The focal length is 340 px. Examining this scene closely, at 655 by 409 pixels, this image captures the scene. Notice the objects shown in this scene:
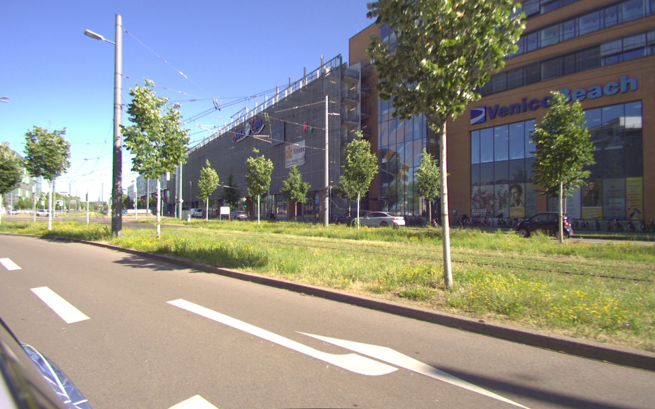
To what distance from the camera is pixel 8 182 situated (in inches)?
1041

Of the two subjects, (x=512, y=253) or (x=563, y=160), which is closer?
(x=512, y=253)

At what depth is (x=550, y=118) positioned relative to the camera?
582 inches

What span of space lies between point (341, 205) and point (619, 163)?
3050 centimetres

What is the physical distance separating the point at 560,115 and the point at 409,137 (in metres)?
28.5

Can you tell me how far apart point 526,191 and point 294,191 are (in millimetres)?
26058

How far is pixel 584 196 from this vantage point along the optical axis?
30102 millimetres

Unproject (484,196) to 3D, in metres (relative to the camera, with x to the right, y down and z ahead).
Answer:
(17.60, -0.70, 36.98)

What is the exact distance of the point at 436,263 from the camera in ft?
31.3

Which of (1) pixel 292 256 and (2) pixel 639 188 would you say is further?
(2) pixel 639 188

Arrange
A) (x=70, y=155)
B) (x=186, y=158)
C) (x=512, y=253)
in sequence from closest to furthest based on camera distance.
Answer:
1. (x=512, y=253)
2. (x=186, y=158)
3. (x=70, y=155)

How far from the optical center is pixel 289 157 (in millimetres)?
60582

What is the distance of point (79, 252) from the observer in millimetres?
12179

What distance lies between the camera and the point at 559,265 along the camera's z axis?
9903mm

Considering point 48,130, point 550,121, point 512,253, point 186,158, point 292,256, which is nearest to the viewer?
point 292,256

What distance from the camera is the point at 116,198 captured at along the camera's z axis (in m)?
14.7

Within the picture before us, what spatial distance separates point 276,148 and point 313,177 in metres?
16.1

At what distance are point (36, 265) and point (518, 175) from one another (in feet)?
123

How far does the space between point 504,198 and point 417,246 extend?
2480cm

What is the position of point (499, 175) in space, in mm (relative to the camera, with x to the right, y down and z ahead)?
(18593, -2897, 35776)

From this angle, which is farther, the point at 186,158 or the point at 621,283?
the point at 186,158

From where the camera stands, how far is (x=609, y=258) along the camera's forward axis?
11376mm

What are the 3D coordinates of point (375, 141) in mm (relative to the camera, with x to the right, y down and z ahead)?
(7866, -8952, 50915)
